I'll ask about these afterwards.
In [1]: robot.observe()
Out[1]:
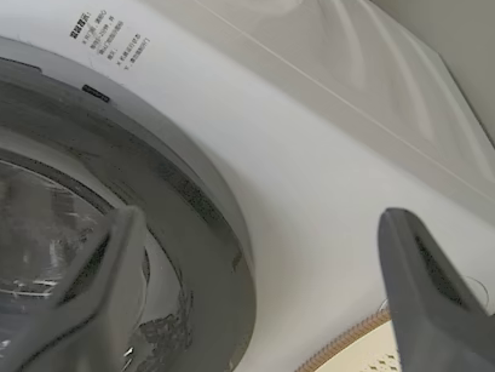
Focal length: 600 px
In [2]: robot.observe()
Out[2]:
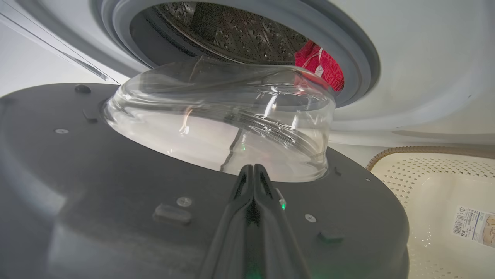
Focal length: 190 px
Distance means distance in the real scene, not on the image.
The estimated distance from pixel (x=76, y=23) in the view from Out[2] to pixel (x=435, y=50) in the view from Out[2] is 34.4 centimetres.
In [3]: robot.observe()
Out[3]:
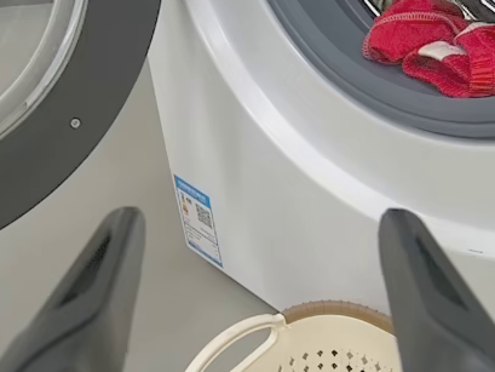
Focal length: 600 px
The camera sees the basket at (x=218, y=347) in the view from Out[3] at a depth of 45.5 centimetres.
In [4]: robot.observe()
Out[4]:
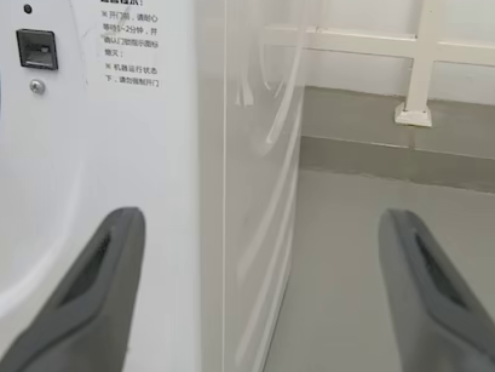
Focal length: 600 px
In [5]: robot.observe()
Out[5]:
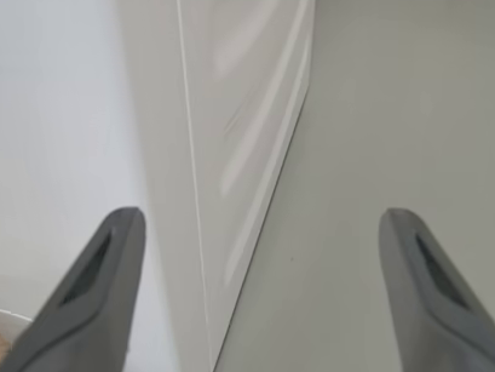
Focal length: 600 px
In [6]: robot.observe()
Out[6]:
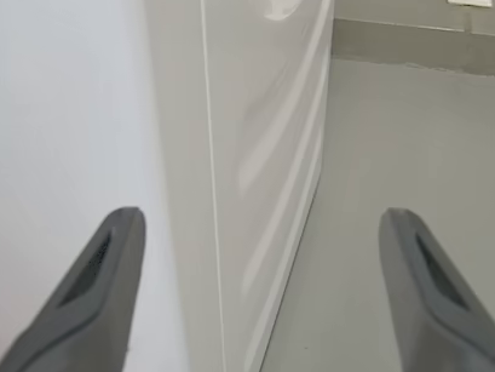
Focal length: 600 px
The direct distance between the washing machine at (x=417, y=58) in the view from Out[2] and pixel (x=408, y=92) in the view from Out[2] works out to 6.7 centimetres.
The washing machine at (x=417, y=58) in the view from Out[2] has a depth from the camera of 14.1 centimetres.
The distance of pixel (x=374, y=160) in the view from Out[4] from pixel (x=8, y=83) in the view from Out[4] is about 93.8 centimetres.
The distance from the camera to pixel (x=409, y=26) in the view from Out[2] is 11.3 centimetres.
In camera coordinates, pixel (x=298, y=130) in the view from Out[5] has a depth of 70.9 centimetres.
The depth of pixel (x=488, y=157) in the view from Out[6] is 84.7 centimetres.
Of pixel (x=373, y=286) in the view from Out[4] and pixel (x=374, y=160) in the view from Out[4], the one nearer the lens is pixel (x=373, y=286) in the view from Out[4].
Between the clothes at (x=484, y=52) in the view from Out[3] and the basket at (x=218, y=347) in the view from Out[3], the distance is 28.6 centimetres.
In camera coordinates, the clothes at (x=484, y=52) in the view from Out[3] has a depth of 39.7 centimetres.
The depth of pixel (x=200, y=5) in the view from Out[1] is 44.4 centimetres.
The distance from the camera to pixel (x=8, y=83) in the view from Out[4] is 34.8 centimetres.
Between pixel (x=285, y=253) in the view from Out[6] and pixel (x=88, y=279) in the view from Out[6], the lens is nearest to pixel (x=88, y=279) in the view from Out[6].
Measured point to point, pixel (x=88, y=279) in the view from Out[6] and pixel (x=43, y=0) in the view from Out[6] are 13.8 centimetres apart.
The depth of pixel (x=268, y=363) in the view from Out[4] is 76.3 centimetres.
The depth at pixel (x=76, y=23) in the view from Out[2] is 20.1 centimetres.
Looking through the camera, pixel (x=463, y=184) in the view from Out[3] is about 41.3 centimetres away.
